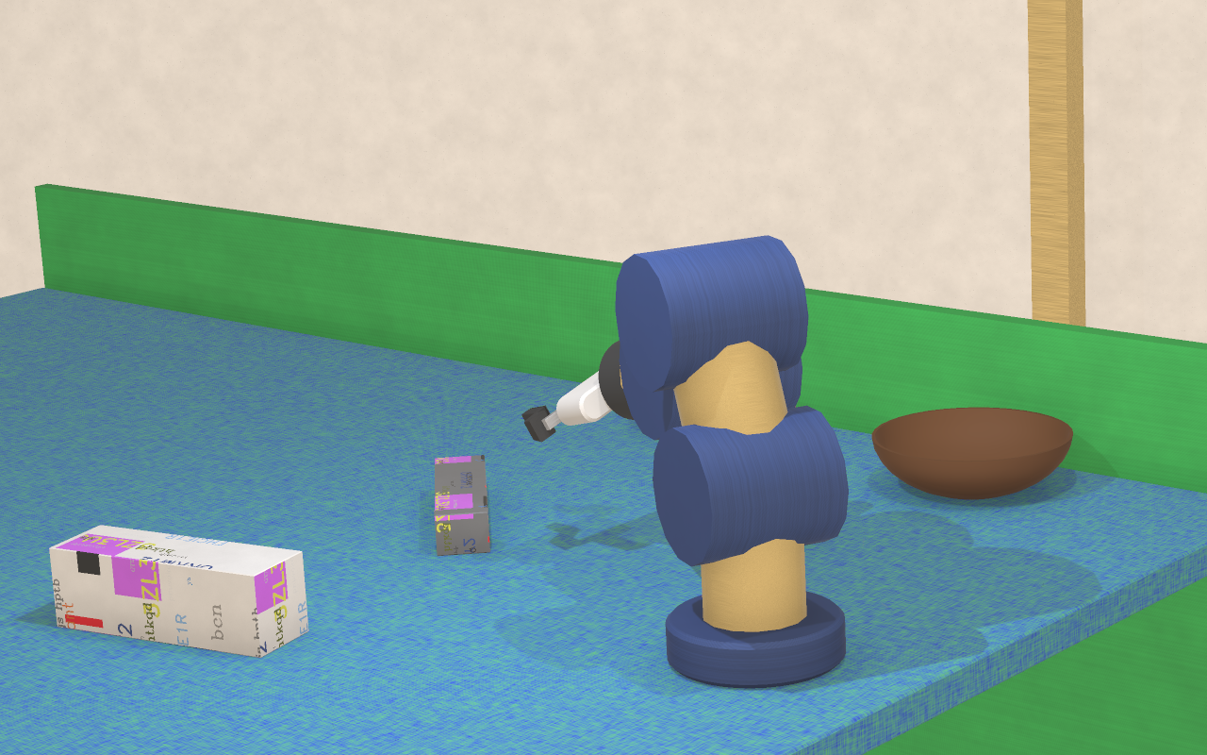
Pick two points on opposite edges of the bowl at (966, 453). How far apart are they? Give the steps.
Physical span ≈ 16.4 cm
Opposite edges: (877, 453), (1066, 453)
Span in the image = 1066 - 877 = 189 px
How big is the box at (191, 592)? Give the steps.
Physical span ≈ 21.3 cm
Opposite edges: (52, 574), (306, 607)
Span in the image = √((306 - 52)² + (607 - 574)²) = 256 px
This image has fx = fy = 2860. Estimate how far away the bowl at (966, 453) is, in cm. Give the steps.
Depth = focal length × physical span / span in the image = 2860 × 16.4 / 189 = 248.2 cm
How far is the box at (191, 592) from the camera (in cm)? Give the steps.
Depth = focal length × physical span / span in the image = 2860 × 21.3 / 256 = 238.0 cm
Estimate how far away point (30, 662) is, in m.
2.225
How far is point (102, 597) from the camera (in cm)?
227.4
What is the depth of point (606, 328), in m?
2.956
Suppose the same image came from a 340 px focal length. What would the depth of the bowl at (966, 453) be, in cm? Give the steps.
Depth = focal length × physical span / span in the image = 340 × 16.4 / 189 = 29.5 cm
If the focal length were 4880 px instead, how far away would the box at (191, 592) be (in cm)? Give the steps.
Depth = focal length × physical span / span in the image = 4880 × 21.3 / 256 = 406.0 cm
